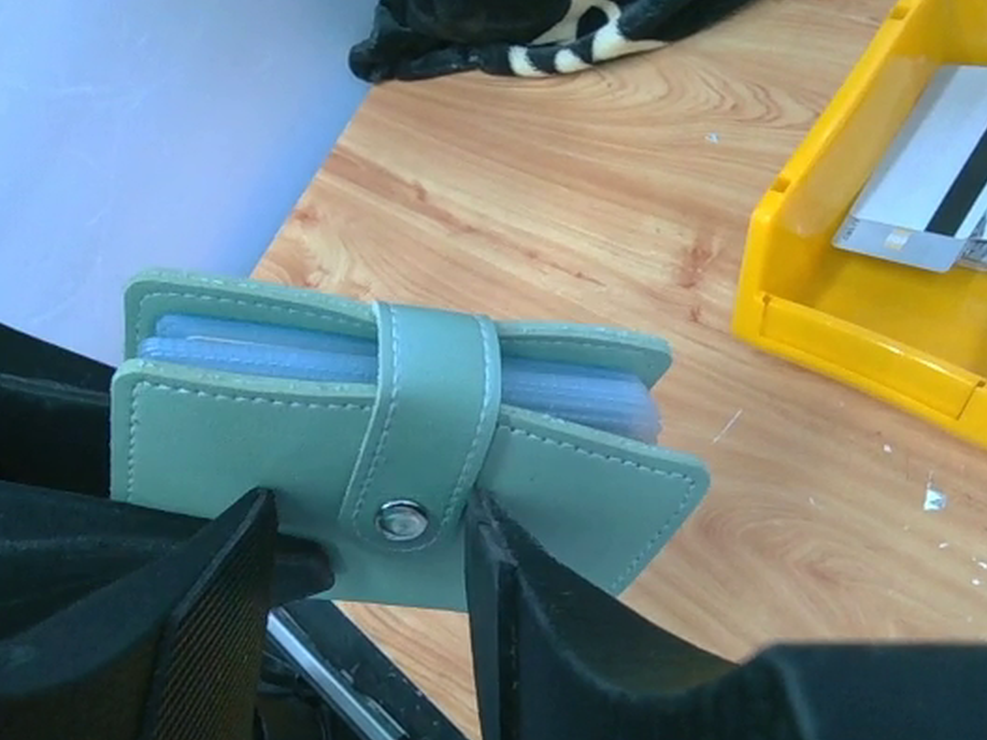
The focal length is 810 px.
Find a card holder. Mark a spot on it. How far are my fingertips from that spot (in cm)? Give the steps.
Where the fingertips would meet: pixel (371, 514), depth: about 14.9 cm
Card holder: pixel (369, 455), depth: about 13.5 cm
Ahead = object depth - fingertip depth = 13.5 - 14.9 = -1.4 cm
Right of the fingertips: about 0.0 cm
Down from the fingertips: about -1.2 cm
Distance = sqrt(ahead^2 + right^2 + down^2) = sqrt((-1.4)^2 + 0.0^2 + (-1.2)^2) = 1.8 cm
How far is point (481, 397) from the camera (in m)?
0.13
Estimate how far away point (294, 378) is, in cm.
13.3
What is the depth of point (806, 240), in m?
0.37
